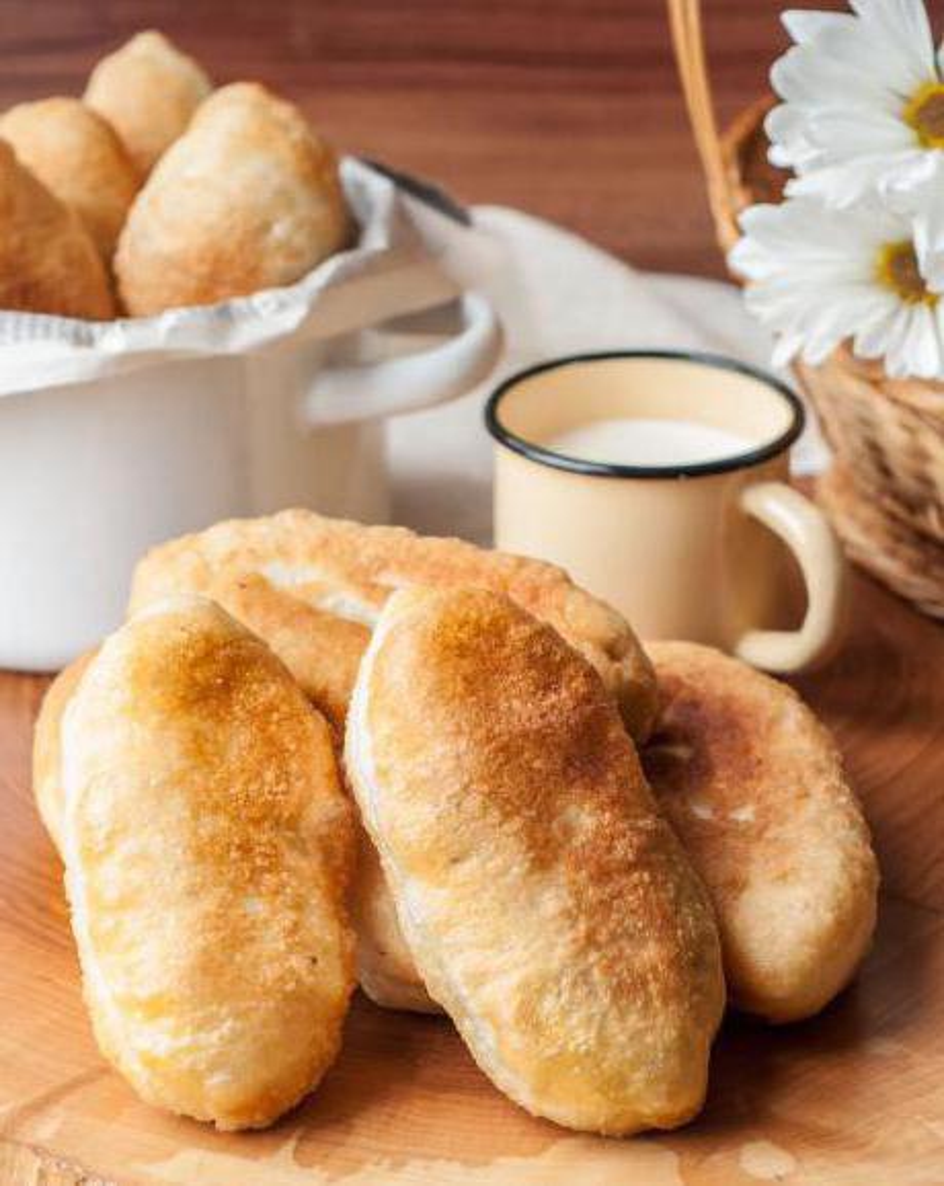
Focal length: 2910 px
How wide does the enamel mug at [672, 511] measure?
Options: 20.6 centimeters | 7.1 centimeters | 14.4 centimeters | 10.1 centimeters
7.1 centimeters
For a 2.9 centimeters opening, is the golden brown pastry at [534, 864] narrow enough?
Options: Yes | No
No
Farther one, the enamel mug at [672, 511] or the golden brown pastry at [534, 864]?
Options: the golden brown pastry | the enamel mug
the enamel mug
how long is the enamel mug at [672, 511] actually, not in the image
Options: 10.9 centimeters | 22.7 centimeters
10.9 centimeters
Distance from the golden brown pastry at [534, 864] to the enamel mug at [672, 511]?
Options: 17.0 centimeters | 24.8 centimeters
17.0 centimeters
